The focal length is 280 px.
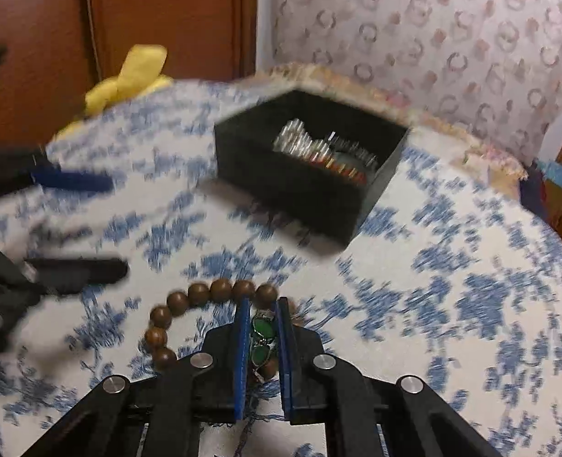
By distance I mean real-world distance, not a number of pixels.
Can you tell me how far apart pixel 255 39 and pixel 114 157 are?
2.184 m

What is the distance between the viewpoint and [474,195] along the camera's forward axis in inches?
10.58

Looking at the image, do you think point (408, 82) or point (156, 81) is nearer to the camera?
point (156, 81)

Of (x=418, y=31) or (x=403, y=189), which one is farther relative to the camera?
(x=418, y=31)

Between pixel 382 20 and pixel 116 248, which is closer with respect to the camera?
pixel 116 248

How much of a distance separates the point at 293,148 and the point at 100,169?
20.5cm

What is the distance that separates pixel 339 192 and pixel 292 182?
3.7cm

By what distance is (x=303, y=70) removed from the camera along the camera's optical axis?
1236mm

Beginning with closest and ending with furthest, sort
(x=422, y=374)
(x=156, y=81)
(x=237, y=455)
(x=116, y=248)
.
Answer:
(x=237, y=455) → (x=422, y=374) → (x=116, y=248) → (x=156, y=81)

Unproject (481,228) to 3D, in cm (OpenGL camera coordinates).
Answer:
(20.2, 0.2, -23.2)

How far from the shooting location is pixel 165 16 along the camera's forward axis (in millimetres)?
745

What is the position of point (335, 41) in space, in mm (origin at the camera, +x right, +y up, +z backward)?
(422, 1370, -1724)

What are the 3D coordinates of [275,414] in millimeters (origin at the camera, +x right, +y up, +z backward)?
(-1, -95, -123)

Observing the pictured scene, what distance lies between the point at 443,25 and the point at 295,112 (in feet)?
6.135

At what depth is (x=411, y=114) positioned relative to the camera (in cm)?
112.3

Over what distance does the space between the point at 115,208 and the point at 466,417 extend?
308mm

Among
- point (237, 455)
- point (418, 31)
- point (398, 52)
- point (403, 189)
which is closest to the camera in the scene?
point (237, 455)

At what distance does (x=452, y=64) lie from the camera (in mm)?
1397

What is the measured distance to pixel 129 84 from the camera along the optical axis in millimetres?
533

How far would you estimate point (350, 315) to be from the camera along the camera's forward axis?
166 mm

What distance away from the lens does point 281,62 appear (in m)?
2.049

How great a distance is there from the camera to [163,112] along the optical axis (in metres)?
0.349

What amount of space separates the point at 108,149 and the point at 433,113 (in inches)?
80.96
